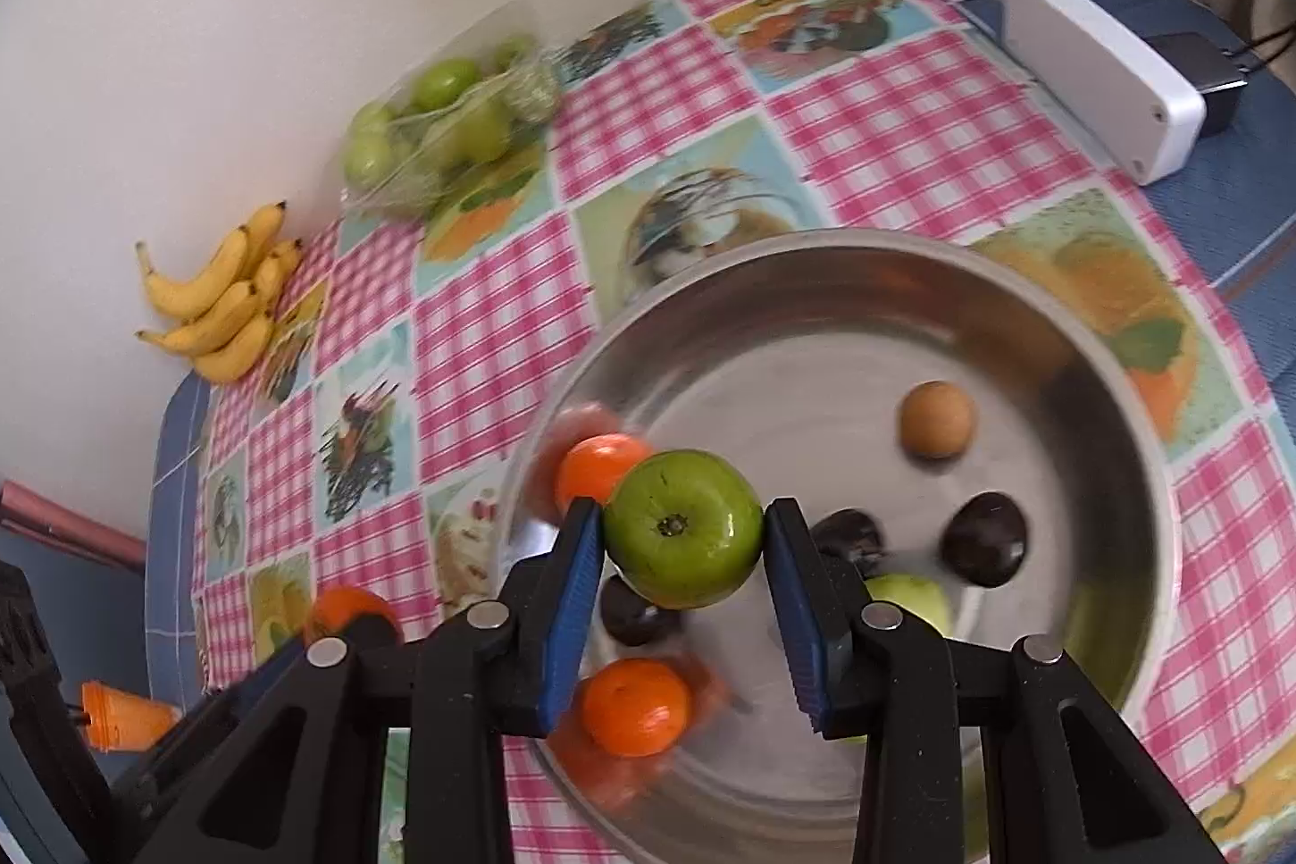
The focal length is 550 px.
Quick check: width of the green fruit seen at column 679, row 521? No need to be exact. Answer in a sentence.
For the green fruit seen at column 679, row 521, the width is 33 mm.
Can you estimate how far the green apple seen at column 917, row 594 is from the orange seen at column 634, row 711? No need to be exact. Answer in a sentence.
The 3D distance between the orange seen at column 634, row 711 and the green apple seen at column 917, row 594 comes to 98 mm.
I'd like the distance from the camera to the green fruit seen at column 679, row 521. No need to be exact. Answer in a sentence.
The green fruit seen at column 679, row 521 appears at a camera distance of 111 mm.
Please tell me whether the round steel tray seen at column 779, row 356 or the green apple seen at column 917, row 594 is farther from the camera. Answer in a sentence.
Of the pair the round steel tray seen at column 779, row 356 and the green apple seen at column 917, row 594, the one farther out is the round steel tray.
